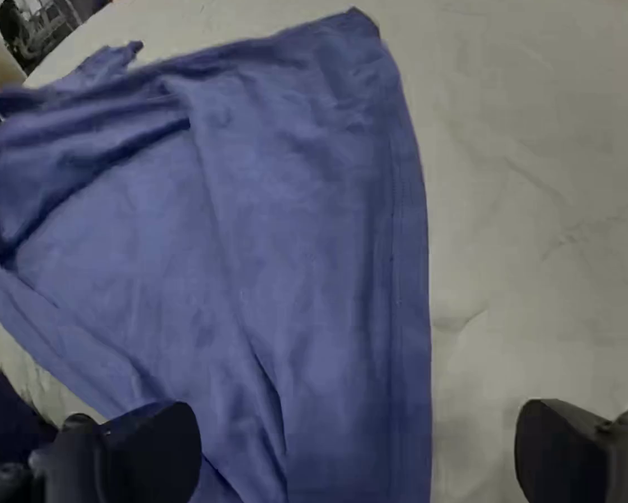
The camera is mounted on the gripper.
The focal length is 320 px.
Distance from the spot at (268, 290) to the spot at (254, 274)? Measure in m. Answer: I'd say 0.012 m.
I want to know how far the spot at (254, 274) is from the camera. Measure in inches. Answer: The depth is 6.2 in.
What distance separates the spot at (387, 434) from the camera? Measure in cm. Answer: Around 11.5 cm.
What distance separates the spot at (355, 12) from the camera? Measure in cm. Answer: Estimated at 26.8 cm.
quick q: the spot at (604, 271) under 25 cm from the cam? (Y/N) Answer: Y
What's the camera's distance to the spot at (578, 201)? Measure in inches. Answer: It's roughly 5.4 in from the lens.
